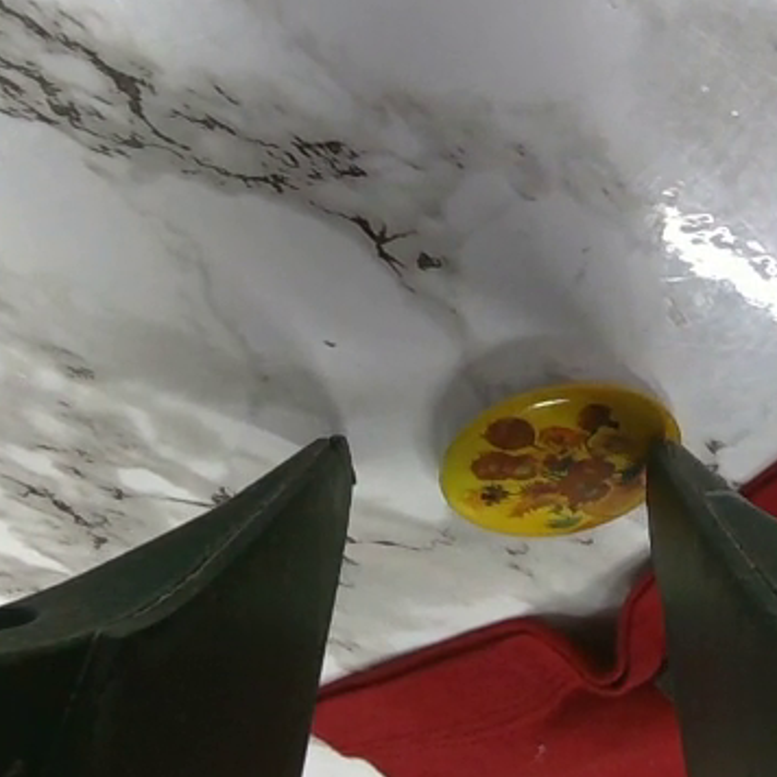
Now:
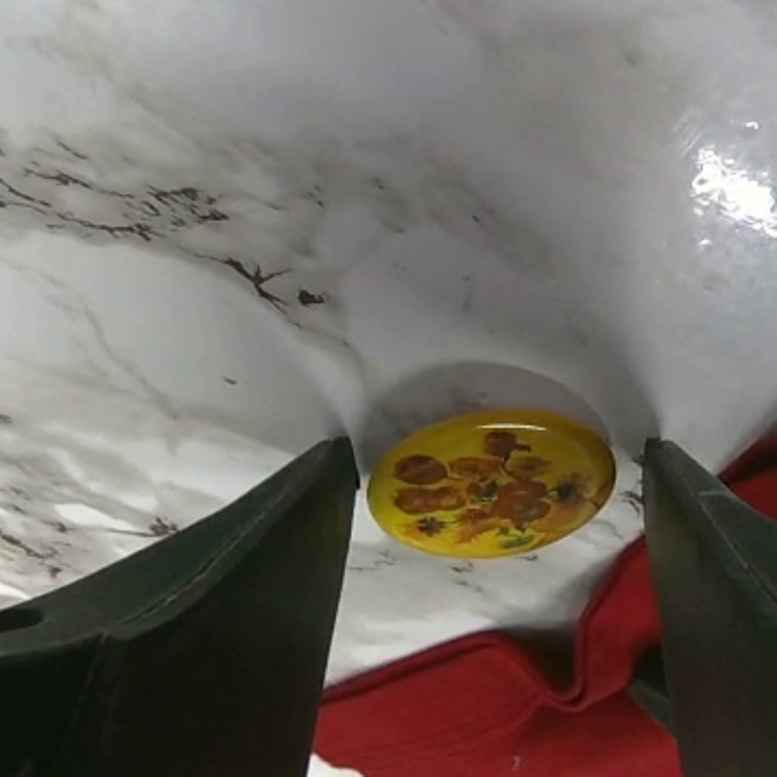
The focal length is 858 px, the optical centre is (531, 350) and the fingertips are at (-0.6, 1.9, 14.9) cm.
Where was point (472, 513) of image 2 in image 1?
[537, 486]
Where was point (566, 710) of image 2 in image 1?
[605, 694]
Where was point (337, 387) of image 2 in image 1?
[434, 355]
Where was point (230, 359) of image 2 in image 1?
[334, 320]
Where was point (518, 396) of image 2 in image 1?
[608, 372]
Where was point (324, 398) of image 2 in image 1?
[418, 366]
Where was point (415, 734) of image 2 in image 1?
[438, 723]
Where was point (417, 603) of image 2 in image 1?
[466, 587]
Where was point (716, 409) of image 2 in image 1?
out of view
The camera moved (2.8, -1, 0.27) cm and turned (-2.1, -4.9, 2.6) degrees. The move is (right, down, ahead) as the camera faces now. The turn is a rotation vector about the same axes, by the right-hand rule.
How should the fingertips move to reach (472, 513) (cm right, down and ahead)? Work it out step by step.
Match in image 1: (537, 486)
Lens distortion: small
Without the rotation = (537, 486) rotated by (2.1, 4.9, -2.6) degrees = (616, 452)
Parallax in x = 616 - 472 = 144 px
Pixels from centre = 616 - 531 = 85 px
Depth = (focal length * move right - pixels from centre * move ahead) / parallax = (858 * 2.8 - 85 * 0.27) / 144 = (2402.4 - 22.95) / 144 = 2379.45 / 144 = 16.5 cm
Right of the camera = (x - centre x) * depth / focal length = (472 - 531) * 16.5 / 858 = -1.1 cm
Down from the camera = (y - centre y) * depth / focal length = (513 - 350) * 16.5 / 858 = 3.1 cm
Offset = (right, down, depth) - fingertips = (-1.1, 3.1, 16.5) - (-0.6, 1.9, 14.9) = (-0.5, 1.2, 1.6) cm
Is that point where the fingertips would close? no
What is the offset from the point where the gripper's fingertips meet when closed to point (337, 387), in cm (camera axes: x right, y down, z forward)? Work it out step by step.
Match in image 1: (434, 355)
Lens distortion: small
Without the rotation = (434, 355) rotated by (2.1, 4.9, -2.6) degrees = (507, 326)
Parallax in x = 507 - 337 = 170 px
Pixels from centre = 507 - 531 = -24 px
Depth = (focal length * move right - pixels from centre * move ahead) / parallax = (858 * 2.8 - (-24) * 0.27) / 170 = (2402.4 - (-6.48)) / 170 = 2408.88 / 170 = 14.2 cm
Right of the camera = (x - centre x) * depth / focal length = (337 - 531) * 14.2 / 858 = -3.2 cm
Down from the camera = (y - centre y) * depth / focal length = (387 - 350) * 14.2 / 858 = 0.6 cm
Offset = (right, down, depth) - fingertips = (-3.2, 0.6, 14.2) - (-0.6, 1.9, 14.9) = (-2.6, -1.3, -0.7) cm
Is that point where the fingertips would close? maybe
